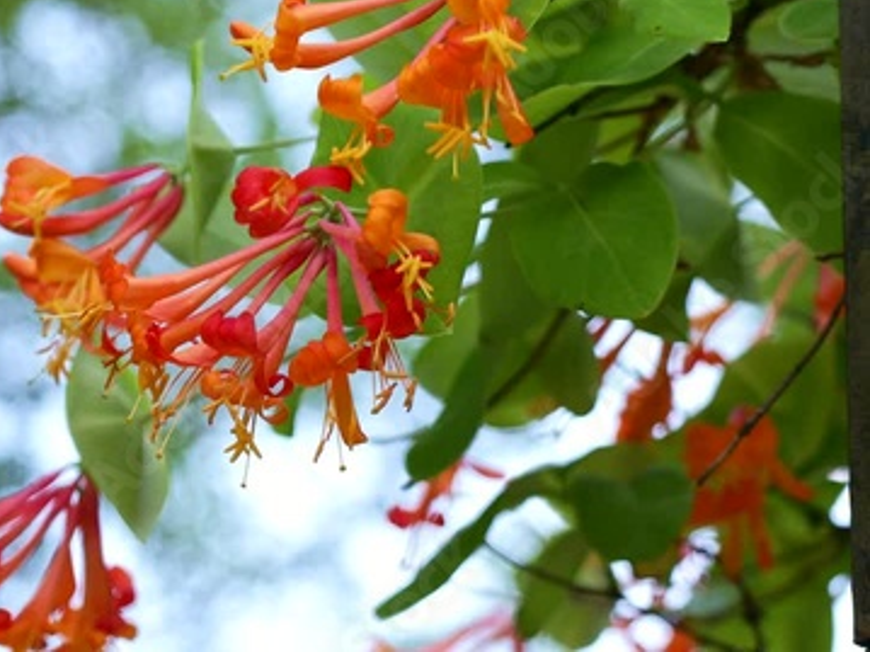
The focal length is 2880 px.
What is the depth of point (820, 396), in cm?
78.0
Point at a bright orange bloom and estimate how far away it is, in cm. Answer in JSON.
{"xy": [321, 18], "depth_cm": 58.8}
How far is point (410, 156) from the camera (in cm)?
60.9
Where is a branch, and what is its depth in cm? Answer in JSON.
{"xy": [774, 393], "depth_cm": 67.8}
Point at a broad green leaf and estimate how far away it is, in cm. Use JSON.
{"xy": [422, 192], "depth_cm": 60.4}
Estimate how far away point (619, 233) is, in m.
0.64
